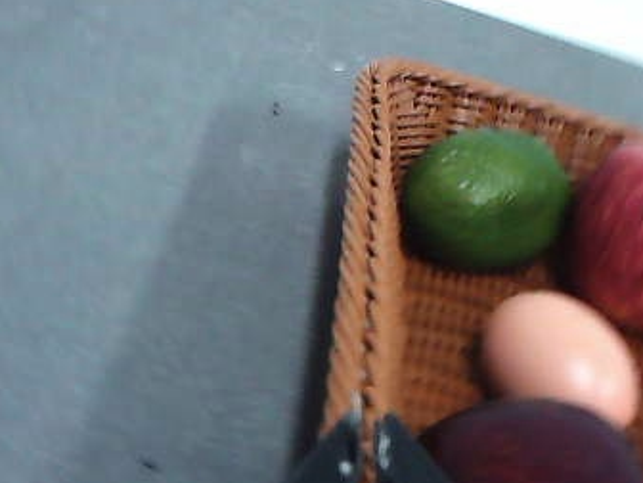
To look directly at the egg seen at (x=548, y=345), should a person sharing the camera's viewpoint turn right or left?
Right
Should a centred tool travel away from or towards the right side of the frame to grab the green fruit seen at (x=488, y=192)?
Towards
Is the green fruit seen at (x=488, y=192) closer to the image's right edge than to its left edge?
Yes
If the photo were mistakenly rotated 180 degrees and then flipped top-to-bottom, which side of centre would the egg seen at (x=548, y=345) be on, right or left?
Left
